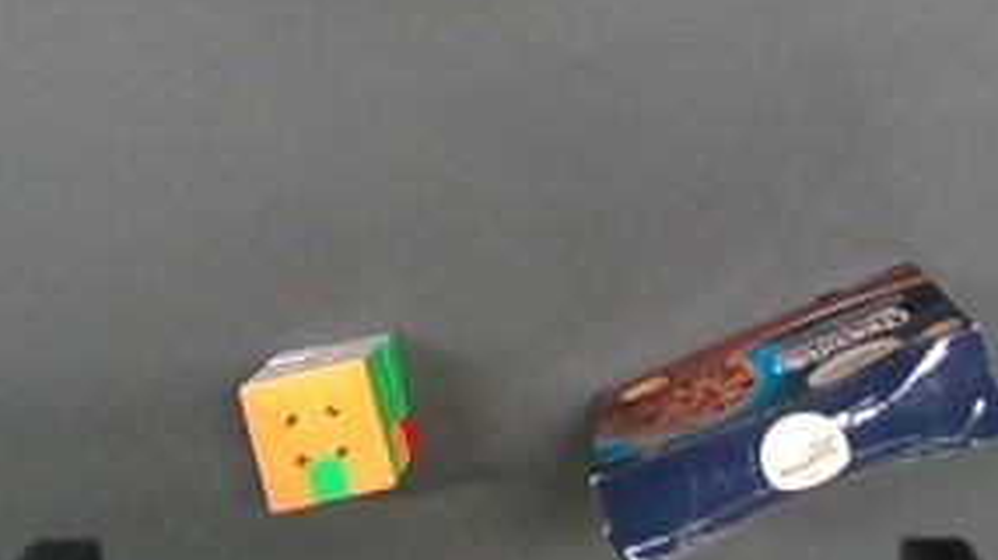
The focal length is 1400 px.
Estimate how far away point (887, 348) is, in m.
0.532
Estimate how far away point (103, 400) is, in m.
0.644
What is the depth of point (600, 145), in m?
0.632
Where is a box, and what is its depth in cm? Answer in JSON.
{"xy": [873, 376], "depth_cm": 52.0}
